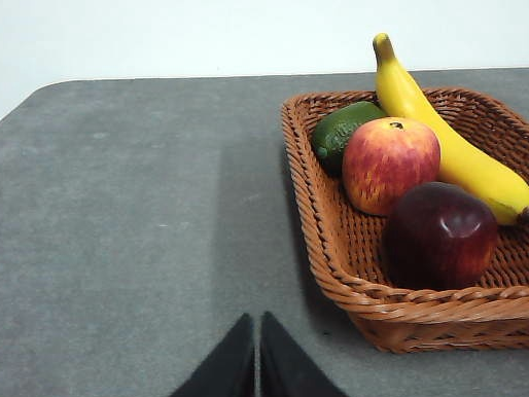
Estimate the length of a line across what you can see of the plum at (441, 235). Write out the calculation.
Physical size ≈ 6.5 cm
Opposite edges: (382, 233), (496, 238)
Apparent size = √((496 − 382)² + (238 − 233)²) = 114 px
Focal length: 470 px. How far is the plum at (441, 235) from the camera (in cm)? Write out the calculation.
Distance from the camera = focal length × physical size ÷ apparent size = 470 × 6.5 ÷ 114 = 26.8 cm
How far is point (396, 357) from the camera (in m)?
0.26
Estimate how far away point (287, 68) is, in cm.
70.7
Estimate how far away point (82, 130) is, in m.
0.54
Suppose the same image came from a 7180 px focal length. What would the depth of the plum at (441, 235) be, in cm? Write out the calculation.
Distance from the camera = focal length × physical size ÷ apparent size = 7180 × 6.5 ÷ 114 = 409.4 cm
